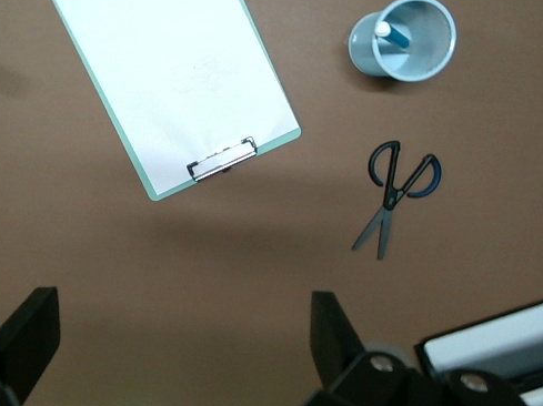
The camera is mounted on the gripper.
Can you confirm the blue marker seen at (385,31) lies to the right of the end effector? Return a boolean.
=> true
Going 10 centimetres along the direction the fingers point: short of the blue marker seen at (385,31) still? Return a boolean.
=> true
